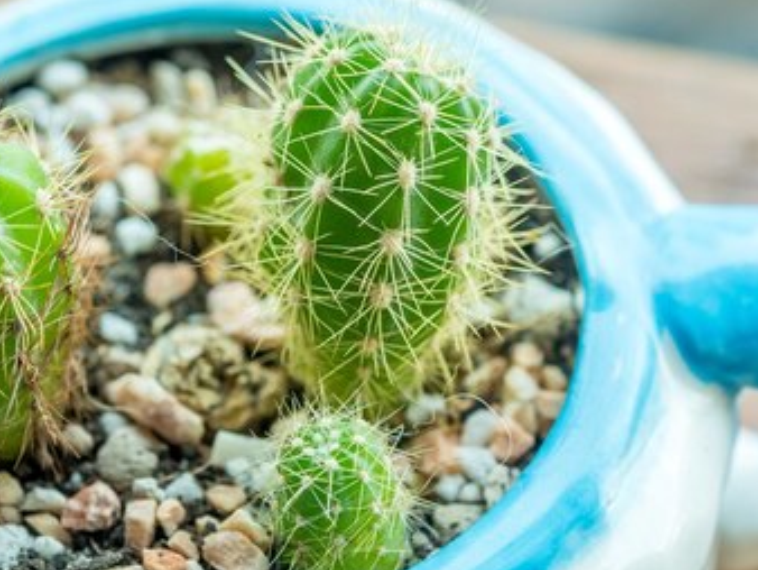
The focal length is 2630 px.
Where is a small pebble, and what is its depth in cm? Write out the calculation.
Pixel: (155, 409)
Opposite edges: (111, 382), (202, 436)
Span in pixels = √((202 - 111)² + (436 - 382)²) = 106 px
Physical span ≈ 1.0 cm
Distance from the camera = focal length · physical span / span in pixels = 2630 · 1.0 / 106 = 24.8 cm
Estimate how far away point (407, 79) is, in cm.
23.1
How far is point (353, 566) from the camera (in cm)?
23.6
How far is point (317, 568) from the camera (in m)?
0.237
